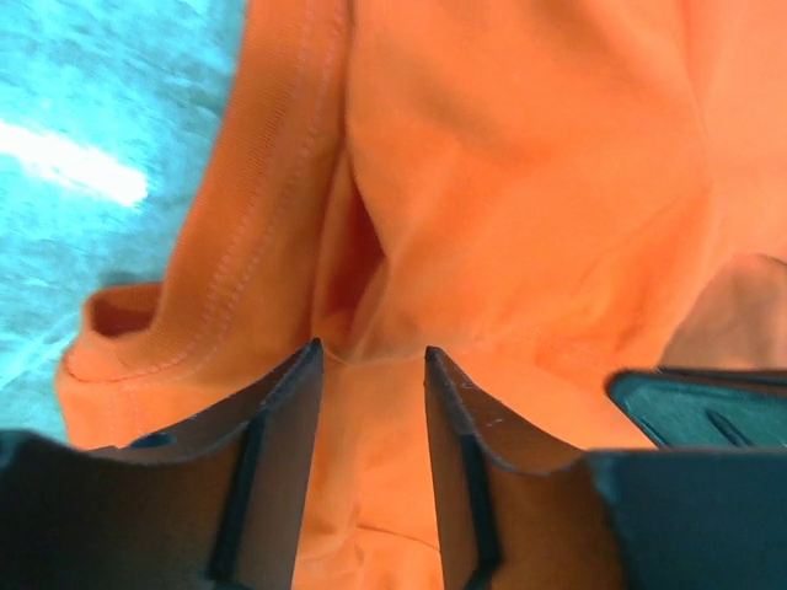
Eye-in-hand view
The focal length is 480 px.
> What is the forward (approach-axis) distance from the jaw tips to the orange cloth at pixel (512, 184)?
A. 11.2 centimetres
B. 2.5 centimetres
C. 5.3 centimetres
C. 5.3 centimetres
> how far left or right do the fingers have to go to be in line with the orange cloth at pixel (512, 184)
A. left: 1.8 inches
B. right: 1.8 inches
B. right: 1.8 inches
